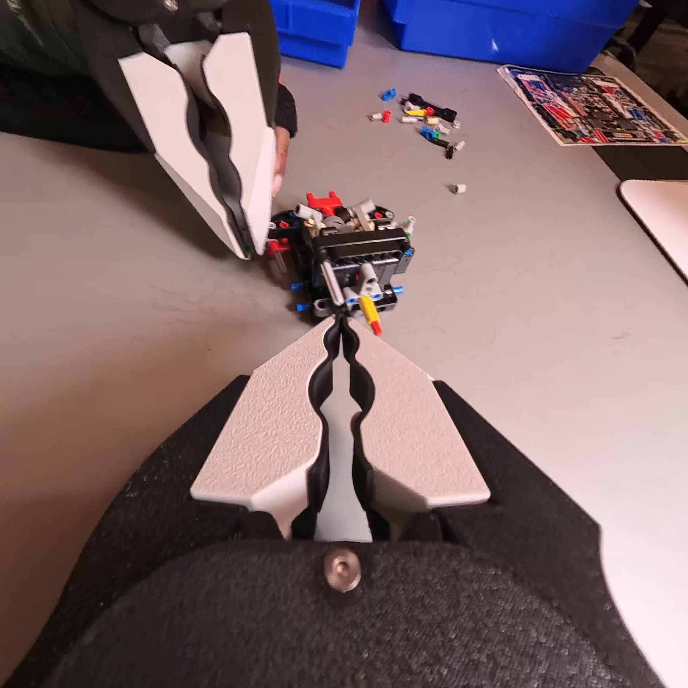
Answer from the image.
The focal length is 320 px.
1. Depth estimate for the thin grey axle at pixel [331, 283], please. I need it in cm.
16.2
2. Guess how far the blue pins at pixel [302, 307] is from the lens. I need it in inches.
7.6
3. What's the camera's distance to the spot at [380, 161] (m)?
0.286
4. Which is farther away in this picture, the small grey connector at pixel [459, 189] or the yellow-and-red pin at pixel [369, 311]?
small grey connector
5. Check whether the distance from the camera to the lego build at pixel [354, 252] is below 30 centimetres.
Yes
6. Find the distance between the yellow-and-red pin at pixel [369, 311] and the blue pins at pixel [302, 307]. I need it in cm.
4.5
